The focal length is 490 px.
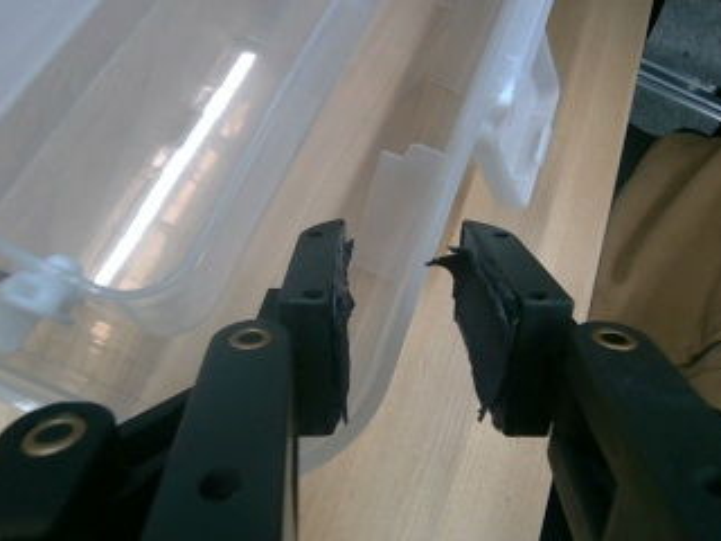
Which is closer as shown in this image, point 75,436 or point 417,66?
point 75,436

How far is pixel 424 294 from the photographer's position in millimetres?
231

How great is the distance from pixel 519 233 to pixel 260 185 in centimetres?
13.2

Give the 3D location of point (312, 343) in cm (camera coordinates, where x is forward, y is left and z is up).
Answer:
(8.2, 0.8, -1.2)

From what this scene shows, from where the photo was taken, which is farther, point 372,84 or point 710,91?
point 710,91

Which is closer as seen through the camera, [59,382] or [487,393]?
[487,393]

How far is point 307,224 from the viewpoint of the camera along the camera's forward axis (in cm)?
23.6

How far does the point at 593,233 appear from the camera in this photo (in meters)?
0.254

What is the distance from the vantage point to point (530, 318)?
3.13 inches

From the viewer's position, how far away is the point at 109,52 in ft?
0.840

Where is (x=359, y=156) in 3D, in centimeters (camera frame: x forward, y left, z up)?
(25.3, 0.1, 5.9)

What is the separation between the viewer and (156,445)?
0.229ft

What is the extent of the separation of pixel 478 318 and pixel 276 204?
16.0cm

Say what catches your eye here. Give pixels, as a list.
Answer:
- clear box (172,170)

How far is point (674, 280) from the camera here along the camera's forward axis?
26.6 centimetres

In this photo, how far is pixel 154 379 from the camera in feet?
0.668

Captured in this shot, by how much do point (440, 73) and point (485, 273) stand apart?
217mm

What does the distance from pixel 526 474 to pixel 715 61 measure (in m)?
1.405
